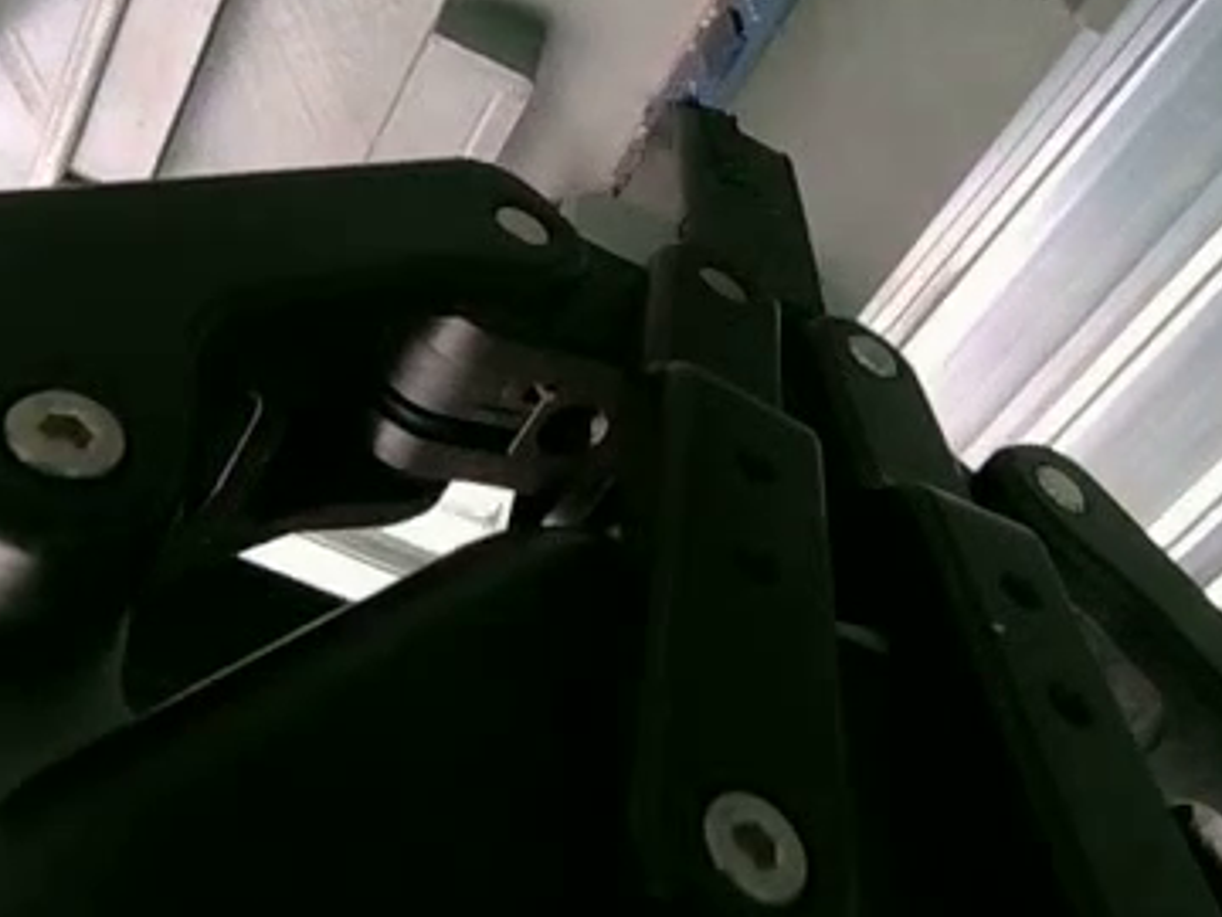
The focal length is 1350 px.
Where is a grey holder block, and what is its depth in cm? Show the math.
Position in the image: (463, 96)
Endpoints: (412, 66), (518, 120)
Span in the image = sqrt((518 - 412)**2 + (120 - 66)**2) = 119 px
Actual span ~ 1.8 cm
Distance = focal length * actual span / span in the image = 1350 * 1.8 / 119 = 20.4 cm
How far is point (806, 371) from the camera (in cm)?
12.7
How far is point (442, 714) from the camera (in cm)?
7.4
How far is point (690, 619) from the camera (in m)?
0.080
